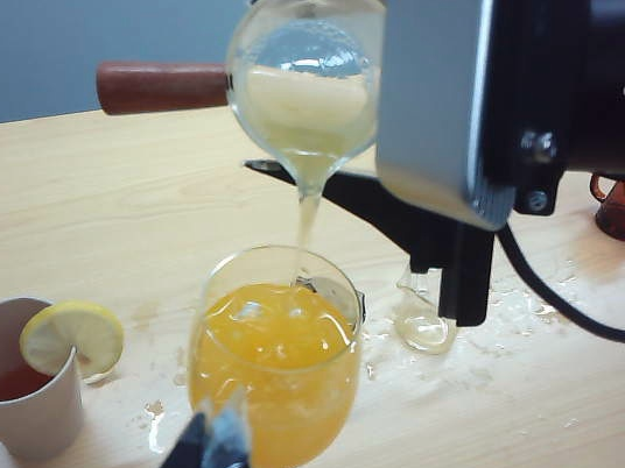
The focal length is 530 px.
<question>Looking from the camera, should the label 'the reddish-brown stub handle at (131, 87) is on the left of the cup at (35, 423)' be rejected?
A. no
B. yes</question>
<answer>B. yes</answer>
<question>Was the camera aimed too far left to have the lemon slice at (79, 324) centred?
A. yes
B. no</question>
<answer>B. no</answer>
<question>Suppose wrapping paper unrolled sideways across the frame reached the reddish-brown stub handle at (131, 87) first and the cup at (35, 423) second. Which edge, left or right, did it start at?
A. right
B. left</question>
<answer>A. right</answer>
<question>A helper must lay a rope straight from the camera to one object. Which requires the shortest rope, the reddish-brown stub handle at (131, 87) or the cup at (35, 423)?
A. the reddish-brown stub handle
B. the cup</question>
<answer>A. the reddish-brown stub handle</answer>
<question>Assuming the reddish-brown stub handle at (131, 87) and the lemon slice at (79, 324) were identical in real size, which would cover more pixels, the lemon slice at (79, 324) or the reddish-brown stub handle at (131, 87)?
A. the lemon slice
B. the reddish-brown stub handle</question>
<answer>B. the reddish-brown stub handle</answer>
